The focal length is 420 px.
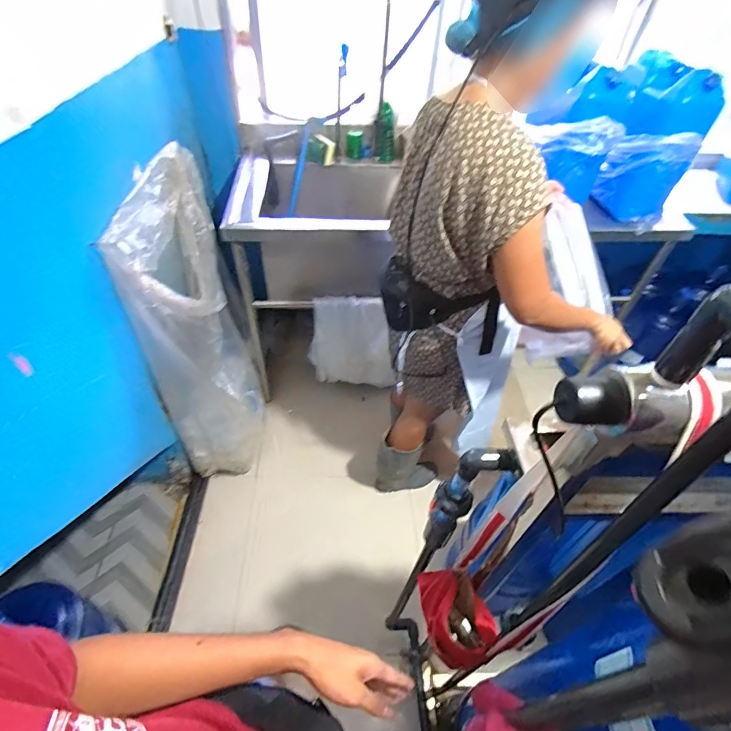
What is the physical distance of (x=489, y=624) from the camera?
0.729 meters

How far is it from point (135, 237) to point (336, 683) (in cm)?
92.9

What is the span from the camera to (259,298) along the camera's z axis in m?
1.456

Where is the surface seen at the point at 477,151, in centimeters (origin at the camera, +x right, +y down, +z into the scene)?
(18.5, -35.4, 69.8)

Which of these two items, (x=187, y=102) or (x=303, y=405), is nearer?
(x=187, y=102)

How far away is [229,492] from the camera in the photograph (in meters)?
1.511

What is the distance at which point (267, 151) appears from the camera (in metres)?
1.479

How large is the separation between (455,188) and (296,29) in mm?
1163

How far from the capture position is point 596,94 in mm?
1091

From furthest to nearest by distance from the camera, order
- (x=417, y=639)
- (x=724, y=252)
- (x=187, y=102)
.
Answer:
1. (x=724, y=252)
2. (x=187, y=102)
3. (x=417, y=639)

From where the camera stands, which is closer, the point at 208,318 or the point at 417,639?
the point at 417,639

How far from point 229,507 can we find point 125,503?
0.353 metres

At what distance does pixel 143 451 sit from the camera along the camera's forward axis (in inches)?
44.98

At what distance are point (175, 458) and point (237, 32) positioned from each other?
1.444 m

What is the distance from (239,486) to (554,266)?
124.1 centimetres

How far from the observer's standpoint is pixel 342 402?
182.8cm

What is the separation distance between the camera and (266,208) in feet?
5.130

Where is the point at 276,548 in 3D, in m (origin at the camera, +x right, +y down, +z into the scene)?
(-0.294, 0.600, 1.387)

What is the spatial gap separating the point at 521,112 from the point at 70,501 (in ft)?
5.302

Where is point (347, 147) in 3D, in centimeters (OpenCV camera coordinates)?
(-6.7, -79.3, 154.1)

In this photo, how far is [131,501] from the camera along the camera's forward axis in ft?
4.822

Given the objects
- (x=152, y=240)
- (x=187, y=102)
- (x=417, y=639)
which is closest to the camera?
(x=152, y=240)

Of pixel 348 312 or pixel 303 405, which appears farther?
pixel 303 405
